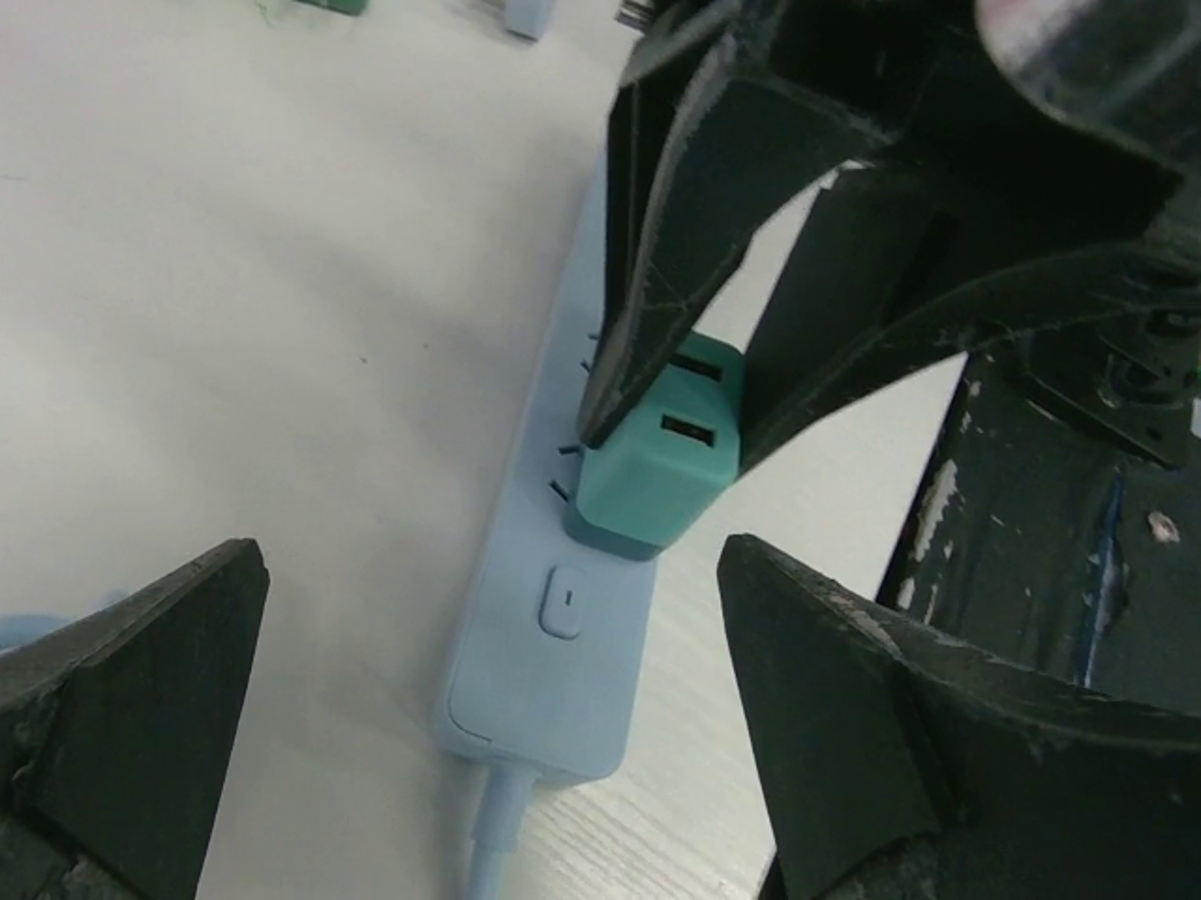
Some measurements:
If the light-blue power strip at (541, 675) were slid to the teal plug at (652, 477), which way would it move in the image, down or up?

Up.

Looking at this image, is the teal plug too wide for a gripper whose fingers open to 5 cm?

No.

